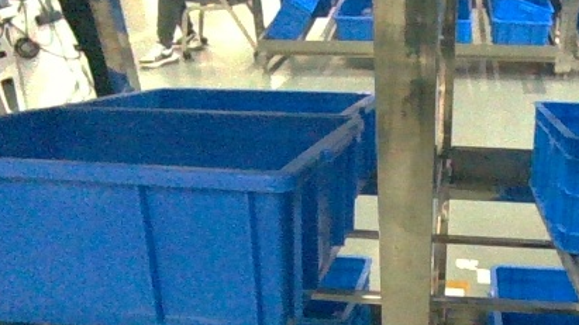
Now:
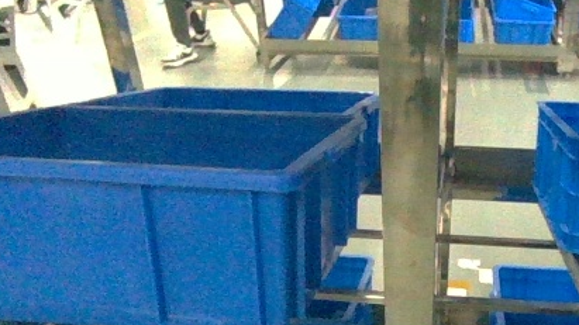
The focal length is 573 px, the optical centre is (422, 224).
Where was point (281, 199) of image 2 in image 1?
[277, 199]
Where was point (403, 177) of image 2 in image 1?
[399, 177]
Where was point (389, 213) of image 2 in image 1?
[385, 213]
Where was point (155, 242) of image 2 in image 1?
[152, 243]
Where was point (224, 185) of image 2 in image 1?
[221, 185]
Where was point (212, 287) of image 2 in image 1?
[209, 287]
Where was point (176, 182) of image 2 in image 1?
[173, 182]
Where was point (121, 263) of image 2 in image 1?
[119, 264]
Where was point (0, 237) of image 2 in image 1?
out of view
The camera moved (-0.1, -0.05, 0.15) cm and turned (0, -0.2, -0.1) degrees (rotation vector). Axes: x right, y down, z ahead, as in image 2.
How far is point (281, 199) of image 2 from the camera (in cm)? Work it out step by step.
Match in image 1: (277, 199)
Lens distortion: small
With the camera's turn undone = (277, 199) rotated by (0, 0.2, 0.1) degrees = (279, 199)
Parallax in x = 279 - 281 = -2 px, too small to triangulate
Depth ≈ 49.3 cm
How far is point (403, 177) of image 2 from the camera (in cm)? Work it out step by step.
Match in image 1: (399, 177)
Lens distortion: small
With the camera's turn undone = (399, 177) rotated by (0, 0.2, 0.1) degrees = (401, 177)
Parallax in x = 401 - 403 = -2 px, too small to triangulate
Depth ≈ 37.3 cm
